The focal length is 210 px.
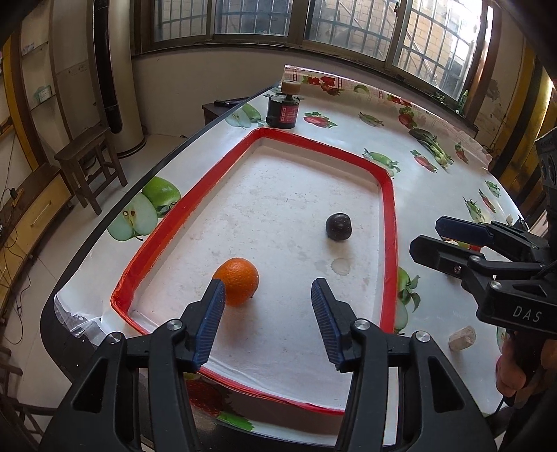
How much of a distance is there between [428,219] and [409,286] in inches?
5.51

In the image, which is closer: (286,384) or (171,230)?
(286,384)

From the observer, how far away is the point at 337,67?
1.003 m

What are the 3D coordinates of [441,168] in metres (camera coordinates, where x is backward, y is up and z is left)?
(-0.392, 0.151, -0.437)

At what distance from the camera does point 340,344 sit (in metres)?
0.068

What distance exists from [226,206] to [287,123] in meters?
0.234

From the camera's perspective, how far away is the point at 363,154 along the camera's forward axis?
34.6 centimetres

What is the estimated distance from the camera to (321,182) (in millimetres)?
272

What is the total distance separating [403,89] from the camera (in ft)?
3.071

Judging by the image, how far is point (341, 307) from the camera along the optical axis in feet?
0.289

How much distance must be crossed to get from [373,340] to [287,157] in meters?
0.277

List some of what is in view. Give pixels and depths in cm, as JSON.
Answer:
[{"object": "dark plum", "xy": [338, 227], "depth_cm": 20.0}, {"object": "red-rimmed tray", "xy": [388, 222], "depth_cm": 21.7}, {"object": "orange", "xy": [238, 281], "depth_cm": 14.3}]

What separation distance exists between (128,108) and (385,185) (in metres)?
1.908

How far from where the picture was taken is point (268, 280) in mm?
179

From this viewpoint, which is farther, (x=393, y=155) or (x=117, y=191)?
(x=117, y=191)

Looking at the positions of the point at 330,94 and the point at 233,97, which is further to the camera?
the point at 233,97

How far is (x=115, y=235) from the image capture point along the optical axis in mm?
172

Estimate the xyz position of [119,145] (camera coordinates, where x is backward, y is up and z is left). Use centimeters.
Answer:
(-145.0, 72.1, 129.0)
